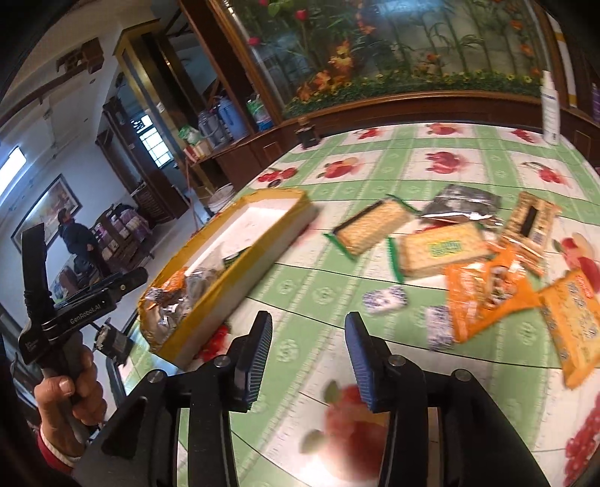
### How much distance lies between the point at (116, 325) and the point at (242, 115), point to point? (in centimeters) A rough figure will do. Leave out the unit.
259

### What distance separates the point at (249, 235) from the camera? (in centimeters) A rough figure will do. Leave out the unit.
38

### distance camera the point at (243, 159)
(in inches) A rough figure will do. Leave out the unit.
60

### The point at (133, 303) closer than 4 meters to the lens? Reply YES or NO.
YES

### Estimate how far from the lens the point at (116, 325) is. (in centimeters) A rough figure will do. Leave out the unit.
194

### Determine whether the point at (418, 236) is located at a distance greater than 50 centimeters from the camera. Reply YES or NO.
NO

